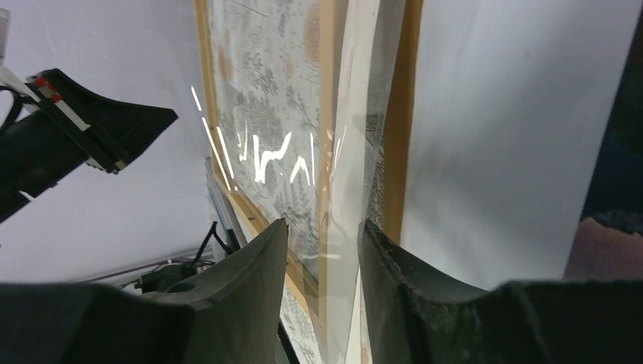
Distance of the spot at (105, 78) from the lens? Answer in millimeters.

536 mm

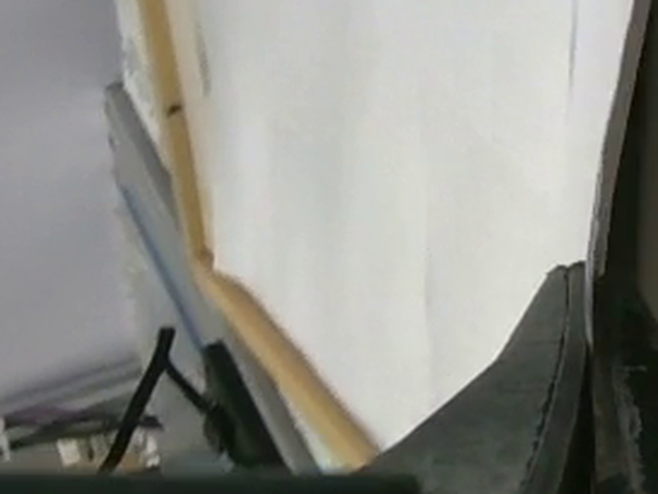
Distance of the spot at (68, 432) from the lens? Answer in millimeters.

906 mm

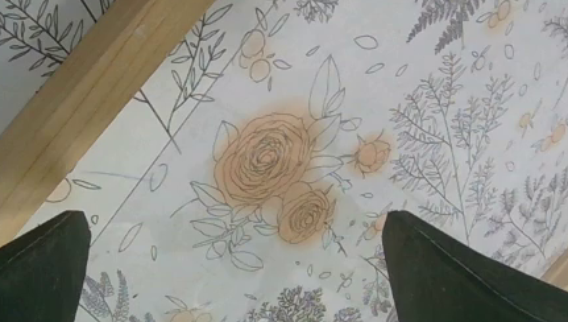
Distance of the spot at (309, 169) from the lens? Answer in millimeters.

229 mm

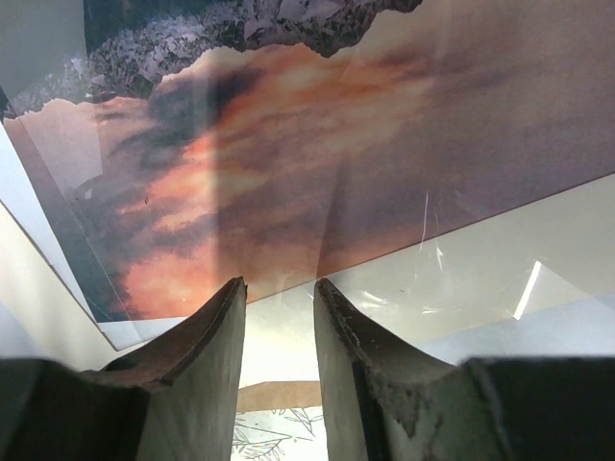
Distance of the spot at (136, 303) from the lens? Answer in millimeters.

171 mm

